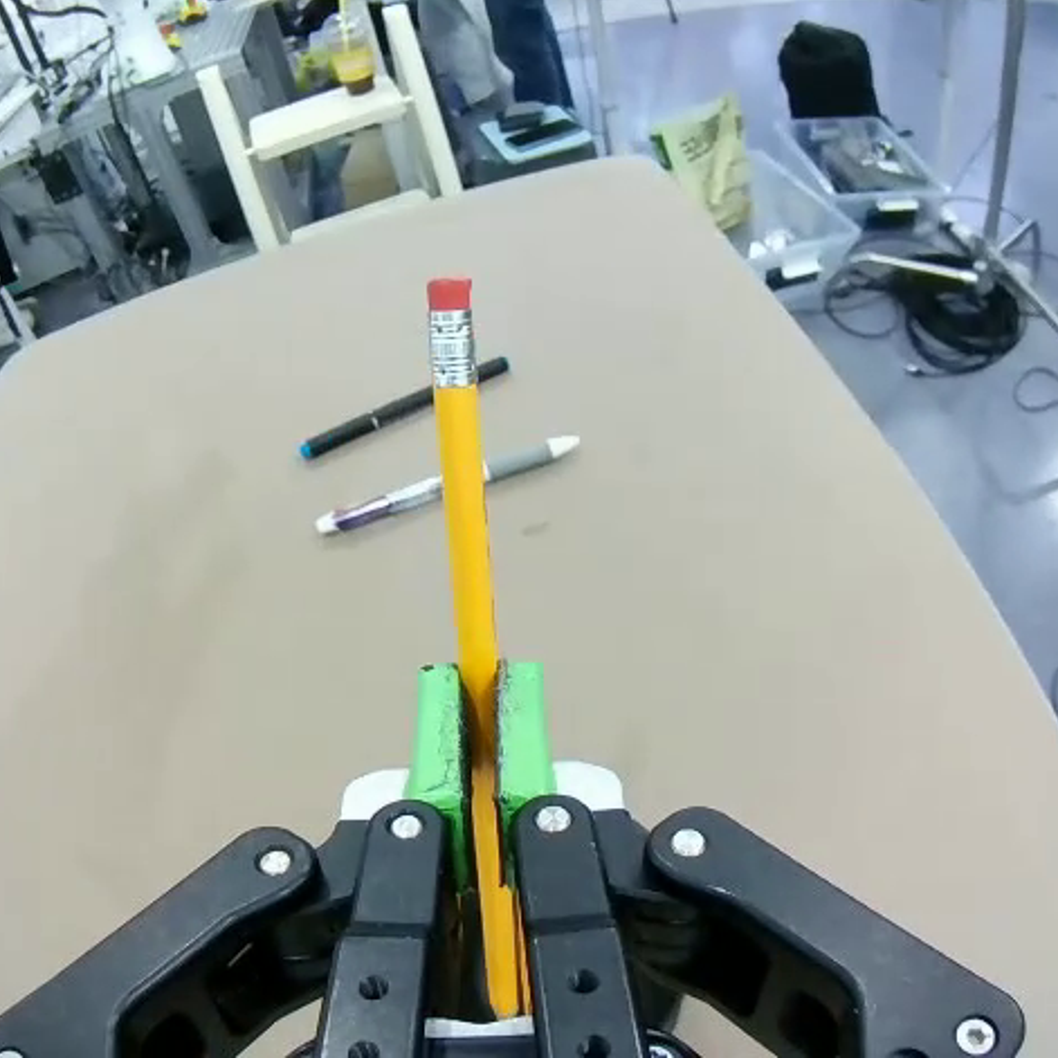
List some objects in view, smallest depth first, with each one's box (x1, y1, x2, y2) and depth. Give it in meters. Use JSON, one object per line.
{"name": "white pen", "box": [314, 436, 580, 535], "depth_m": 0.417}
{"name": "black pen", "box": [299, 357, 510, 460], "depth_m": 0.461}
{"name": "plastic cup", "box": [326, 18, 375, 94], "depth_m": 1.401}
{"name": "white wooden chair", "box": [195, 4, 463, 252], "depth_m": 1.418}
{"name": "clear plastic bin", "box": [777, 117, 948, 229], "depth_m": 1.917}
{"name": "clear plastic bin", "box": [726, 151, 860, 303], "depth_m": 1.947}
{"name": "black backpack", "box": [777, 22, 881, 119], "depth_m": 2.103}

